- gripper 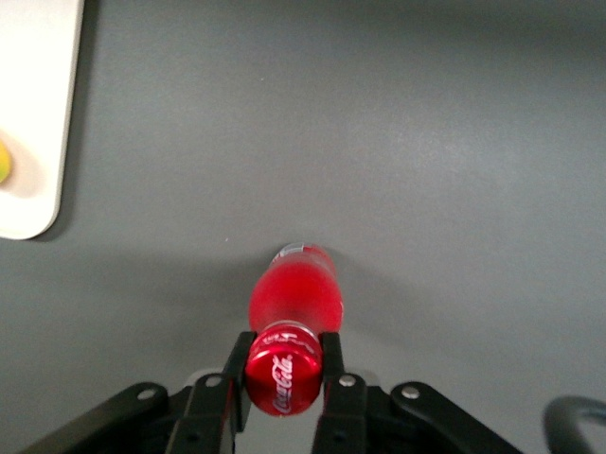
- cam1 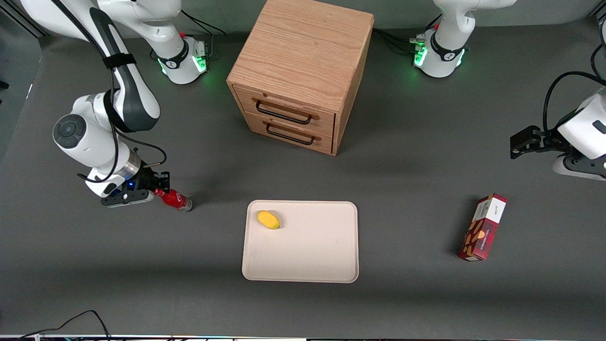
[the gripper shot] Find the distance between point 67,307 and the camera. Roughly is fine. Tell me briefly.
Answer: Looks like 33 cm.
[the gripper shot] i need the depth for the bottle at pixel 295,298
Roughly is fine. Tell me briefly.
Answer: Around 16 cm.
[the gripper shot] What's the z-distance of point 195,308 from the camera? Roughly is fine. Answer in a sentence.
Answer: Point 195,308 sits about 33 cm away.
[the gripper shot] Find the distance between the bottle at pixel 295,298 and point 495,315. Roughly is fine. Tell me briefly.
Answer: Approximately 24 cm.
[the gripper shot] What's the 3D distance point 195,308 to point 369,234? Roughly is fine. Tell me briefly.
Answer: roughly 17 cm
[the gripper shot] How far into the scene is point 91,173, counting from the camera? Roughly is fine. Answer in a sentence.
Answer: The depth is 32 cm.
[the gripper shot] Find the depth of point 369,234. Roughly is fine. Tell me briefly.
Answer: Roughly 32 cm.
